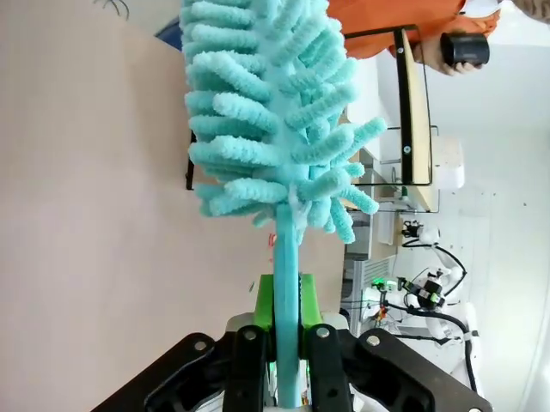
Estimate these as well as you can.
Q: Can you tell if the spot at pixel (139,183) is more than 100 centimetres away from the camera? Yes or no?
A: no
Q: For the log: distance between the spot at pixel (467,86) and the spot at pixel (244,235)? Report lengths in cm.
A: 303.2 centimetres
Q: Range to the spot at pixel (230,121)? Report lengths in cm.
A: 11.6 centimetres
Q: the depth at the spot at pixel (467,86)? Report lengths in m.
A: 2.522 metres
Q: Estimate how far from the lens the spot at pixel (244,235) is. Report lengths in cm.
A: 62.4 centimetres
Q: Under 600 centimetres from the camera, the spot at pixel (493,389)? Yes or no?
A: yes
